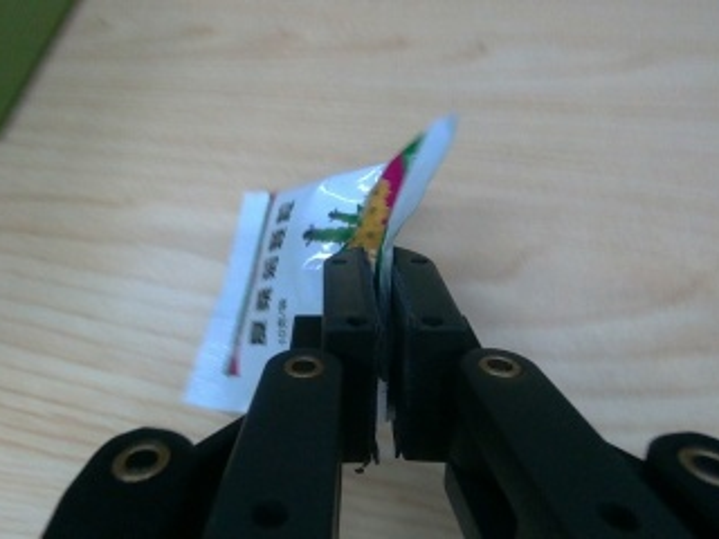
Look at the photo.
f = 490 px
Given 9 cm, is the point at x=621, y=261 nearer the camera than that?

nope

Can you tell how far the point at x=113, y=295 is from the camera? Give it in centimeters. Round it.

15 cm from the camera.

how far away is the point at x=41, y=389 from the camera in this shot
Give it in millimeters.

Roughly 134 mm from the viewpoint.

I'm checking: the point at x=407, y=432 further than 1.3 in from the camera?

yep

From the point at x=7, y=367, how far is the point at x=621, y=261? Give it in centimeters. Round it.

It's about 19 cm.

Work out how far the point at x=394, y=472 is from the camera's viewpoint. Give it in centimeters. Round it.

That's 13 cm.

